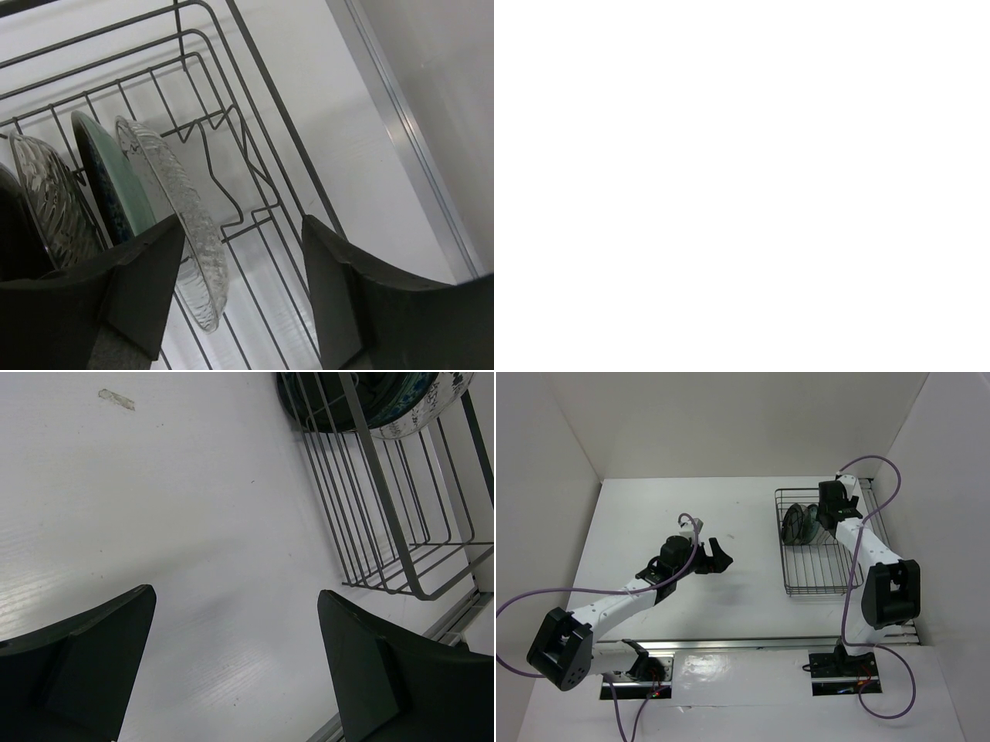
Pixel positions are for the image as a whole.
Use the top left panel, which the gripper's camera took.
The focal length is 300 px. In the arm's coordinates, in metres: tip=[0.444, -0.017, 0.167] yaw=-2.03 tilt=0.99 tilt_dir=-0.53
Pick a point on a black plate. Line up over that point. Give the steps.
Black plate: at (9, 239)
Going straight down, the gripper lands at: (231, 219)
Offset right in the picture ~ -0.113 m
Offset up in the picture ~ -0.010 m
Picture right, in the arm's axes = (cos(yaw), sin(yaw)) = (cos(-2.03), sin(-2.03)) = (-0.443, -0.896)
Picture up, in the arm's axes = (-sin(yaw), cos(yaw)) = (0.896, -0.443)
Move = offset right * picture right + offset up * picture up = -0.113 * (-0.443, -0.896) + (-0.010) * (0.896, -0.443) = (0.041, 0.106) m
Target = tip + move = (0.444, -0.017) + (0.041, 0.106) = (0.485, 0.089) m
Length of the move = sqrt(0.041**2 + 0.106**2) = 0.114 m
Lined up before moving (within 0.02 m)? 0.114 >= 0.02, so no
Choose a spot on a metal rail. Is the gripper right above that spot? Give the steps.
Metal rail: at (409, 131)
Going straight down, the gripper lands at: (231, 219)
Offset right in the picture ~ 0.199 m
Offset up in the picture ~ 0.099 m
Picture right, in the arm's axes = (cos(yaw), sin(yaw)) = (cos(-2.03), sin(-2.03)) = (-0.443, -0.896)
Picture up, in the arm's axes = (-sin(yaw), cos(yaw)) = (0.896, -0.443)
Move = offset right * picture right + offset up * picture up = 0.199 * (-0.443, -0.896) + 0.099 * (0.896, -0.443) = (0.001, -0.222) m
Target = tip + move = (0.444, -0.017) + (0.001, -0.222) = (0.445, -0.239) m
Length of the move = sqrt(0.001**2 + (-0.222)**2) = 0.222 m
Lined up (within 0.02 m)? 0.222 >= 0.02, so no
